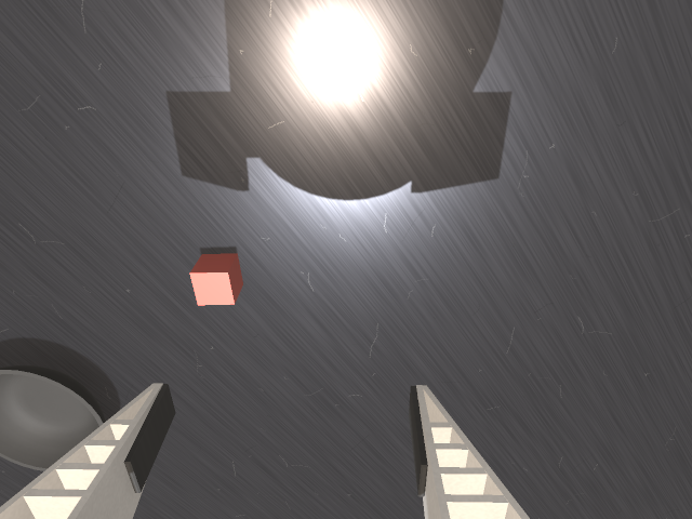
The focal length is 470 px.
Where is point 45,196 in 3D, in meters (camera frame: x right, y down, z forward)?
(-0.139, -0.029, 0.219)

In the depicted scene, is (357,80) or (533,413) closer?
(357,80)

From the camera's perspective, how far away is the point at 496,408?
272 mm

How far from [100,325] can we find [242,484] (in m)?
0.145

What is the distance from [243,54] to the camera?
185 mm

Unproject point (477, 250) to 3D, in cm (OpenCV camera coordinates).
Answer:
(6.2, -0.4, 22.2)

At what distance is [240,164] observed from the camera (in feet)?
0.679

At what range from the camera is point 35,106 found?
0.652ft

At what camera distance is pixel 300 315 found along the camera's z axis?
0.246 metres

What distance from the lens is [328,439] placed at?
11.46 inches

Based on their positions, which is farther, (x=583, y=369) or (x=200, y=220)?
(x=583, y=369)

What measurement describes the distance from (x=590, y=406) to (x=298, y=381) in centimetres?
16.5

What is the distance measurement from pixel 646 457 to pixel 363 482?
0.568 feet

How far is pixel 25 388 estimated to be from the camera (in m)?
0.276

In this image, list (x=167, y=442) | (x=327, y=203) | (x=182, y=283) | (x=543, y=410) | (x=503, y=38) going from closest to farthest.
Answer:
1. (x=503, y=38)
2. (x=327, y=203)
3. (x=182, y=283)
4. (x=543, y=410)
5. (x=167, y=442)

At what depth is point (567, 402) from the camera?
26.7 cm

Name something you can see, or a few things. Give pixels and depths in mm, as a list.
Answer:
- bowl [43,415]: 286 mm
- block [216,279]: 216 mm

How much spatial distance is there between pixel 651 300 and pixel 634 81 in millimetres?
108
